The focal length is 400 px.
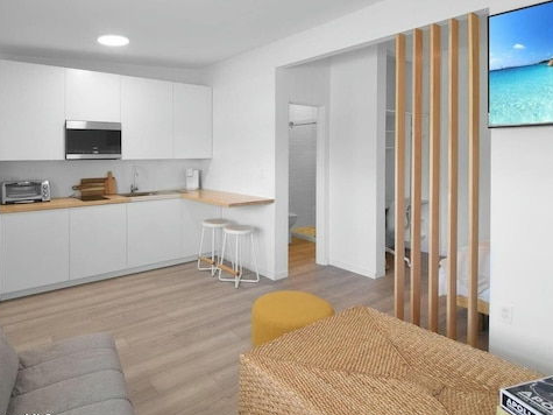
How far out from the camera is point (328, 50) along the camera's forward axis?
355 centimetres

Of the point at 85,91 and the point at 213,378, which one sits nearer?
the point at 213,378

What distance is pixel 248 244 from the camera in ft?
16.0

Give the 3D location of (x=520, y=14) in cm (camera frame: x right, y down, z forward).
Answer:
(141, -111, 229)

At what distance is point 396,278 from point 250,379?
67.0 inches

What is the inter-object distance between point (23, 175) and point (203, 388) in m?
3.38

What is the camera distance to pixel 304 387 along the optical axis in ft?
5.55

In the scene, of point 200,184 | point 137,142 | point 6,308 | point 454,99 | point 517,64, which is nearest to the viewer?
point 517,64

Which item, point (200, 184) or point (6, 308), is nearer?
point (6, 308)

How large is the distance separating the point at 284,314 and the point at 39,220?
2861 millimetres

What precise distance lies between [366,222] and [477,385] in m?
2.96

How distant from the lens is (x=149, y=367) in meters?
2.69

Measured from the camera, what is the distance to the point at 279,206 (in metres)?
4.49

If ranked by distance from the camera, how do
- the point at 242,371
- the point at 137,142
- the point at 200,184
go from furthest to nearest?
the point at 200,184 > the point at 137,142 > the point at 242,371

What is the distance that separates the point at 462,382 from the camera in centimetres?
177

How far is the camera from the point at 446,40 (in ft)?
15.0

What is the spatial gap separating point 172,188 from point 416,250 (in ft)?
11.6

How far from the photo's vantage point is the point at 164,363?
2.75 m

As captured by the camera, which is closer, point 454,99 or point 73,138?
point 454,99

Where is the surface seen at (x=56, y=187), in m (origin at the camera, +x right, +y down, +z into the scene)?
(-2.58, -0.24, 4.61)

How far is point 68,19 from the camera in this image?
3240mm

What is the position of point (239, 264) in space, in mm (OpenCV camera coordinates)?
(-456, 684, 4872)

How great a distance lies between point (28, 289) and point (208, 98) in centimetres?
307
